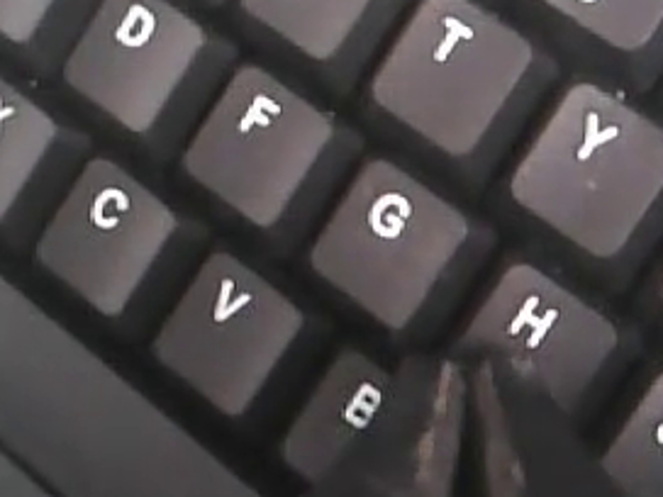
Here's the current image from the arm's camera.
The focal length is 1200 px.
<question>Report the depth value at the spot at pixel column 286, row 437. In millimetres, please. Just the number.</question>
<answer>135</answer>
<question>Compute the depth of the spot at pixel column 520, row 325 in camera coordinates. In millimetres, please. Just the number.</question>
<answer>125</answer>
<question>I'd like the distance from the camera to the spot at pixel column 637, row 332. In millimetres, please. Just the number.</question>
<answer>122</answer>
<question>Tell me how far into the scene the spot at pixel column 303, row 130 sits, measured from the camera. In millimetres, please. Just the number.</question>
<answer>134</answer>
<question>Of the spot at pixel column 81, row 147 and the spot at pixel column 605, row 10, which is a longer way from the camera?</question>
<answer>spot at pixel column 81, row 147</answer>
